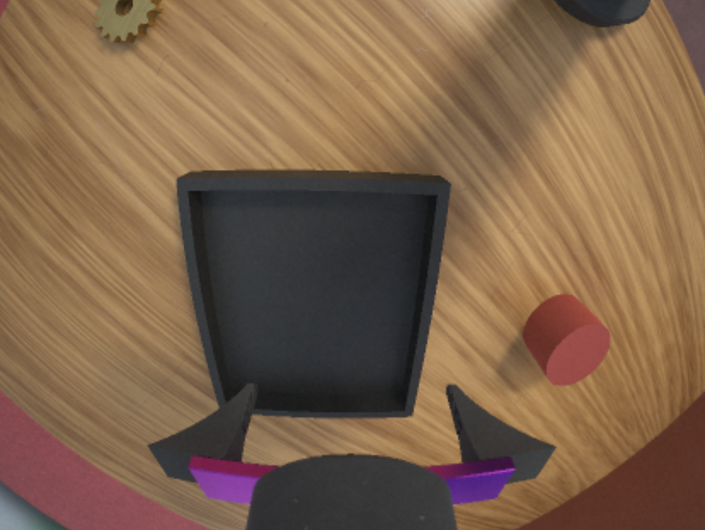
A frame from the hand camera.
farther item, the point at (x=358, y=70) vs the point at (x=554, y=207)	The point at (x=554, y=207).
depth to the tray at (x=314, y=285)	8.6 inches.
the point at (x=74, y=125)-the gear at (x=120, y=2) closer to camera	The gear at (x=120, y=2).
the cylinder at (x=566, y=339) depth	7.9 inches.
the point at (x=169, y=319) observed depth	9.1 inches.
estimated depth of the point at (x=300, y=227)	8.0 inches.
